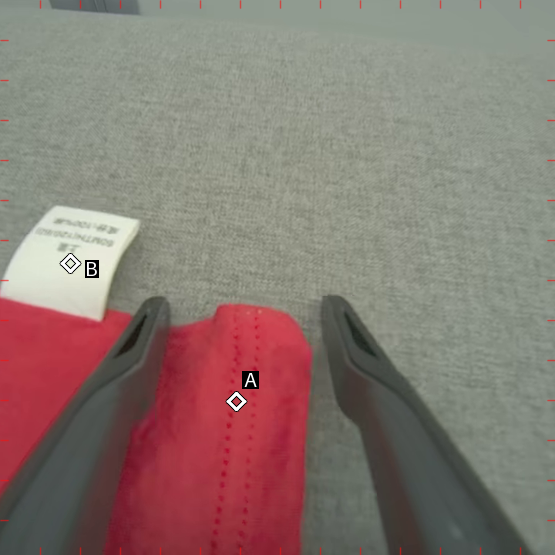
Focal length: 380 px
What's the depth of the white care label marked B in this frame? 9.7 cm
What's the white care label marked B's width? 2.7 cm
